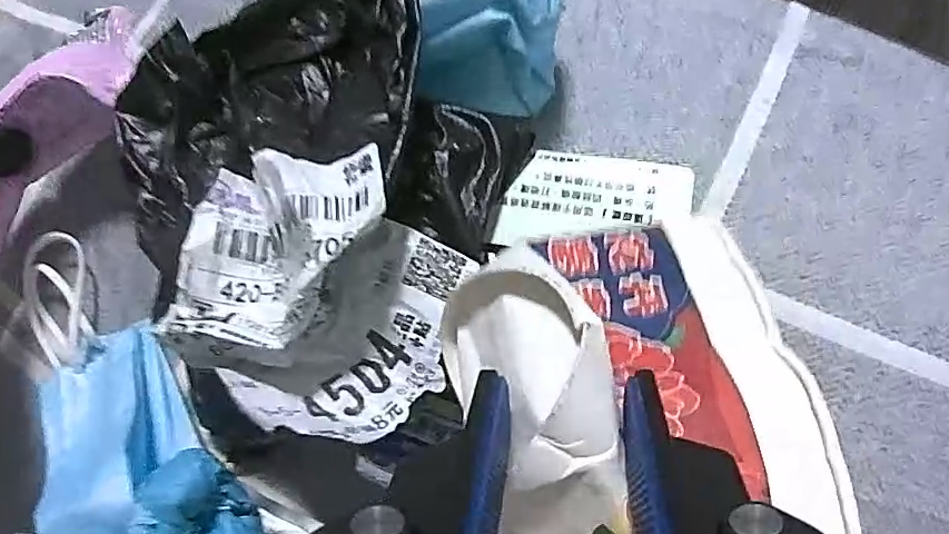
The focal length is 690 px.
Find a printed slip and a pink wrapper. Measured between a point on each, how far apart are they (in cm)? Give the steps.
Printed slip: at (599, 194), depth ≈ 18.9 cm
Pink wrapper: at (42, 127), depth ≈ 18.7 cm
Offset in the image plane ≈ 19.5 cm
Depth offset = 18.9 - 18.7 = 0.2 cm
Straight-line distance = √(offset in the image plane² + depth offset²) = √(19.5² + 0.2²) = 19.5 cm
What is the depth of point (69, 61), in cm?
18.2
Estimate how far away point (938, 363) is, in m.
0.182
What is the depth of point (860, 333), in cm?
18.9
